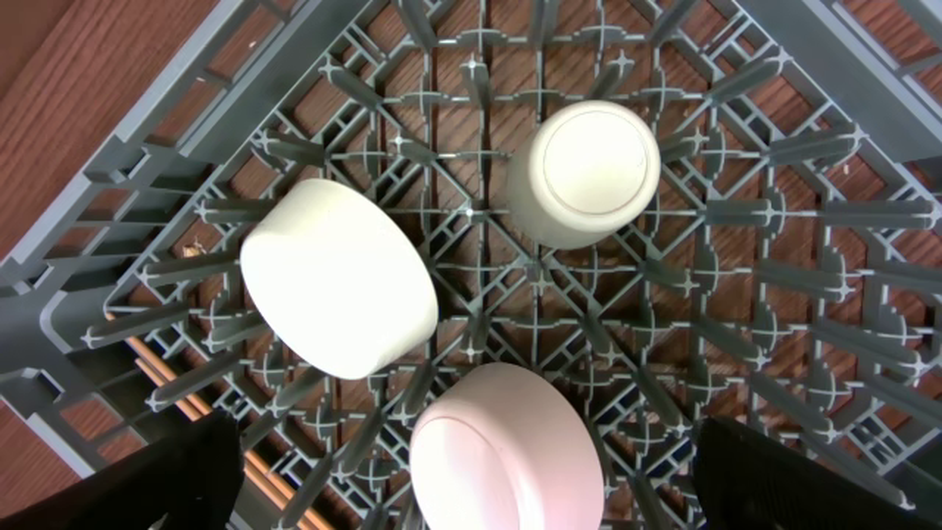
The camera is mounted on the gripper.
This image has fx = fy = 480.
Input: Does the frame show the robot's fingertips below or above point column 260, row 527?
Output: Above.
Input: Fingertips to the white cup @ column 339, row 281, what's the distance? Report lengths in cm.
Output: Around 15.3 cm.
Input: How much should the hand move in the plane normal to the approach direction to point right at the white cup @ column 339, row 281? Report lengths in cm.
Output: Left 6.3 cm, down 3.4 cm.
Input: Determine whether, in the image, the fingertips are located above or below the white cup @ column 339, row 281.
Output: Below.
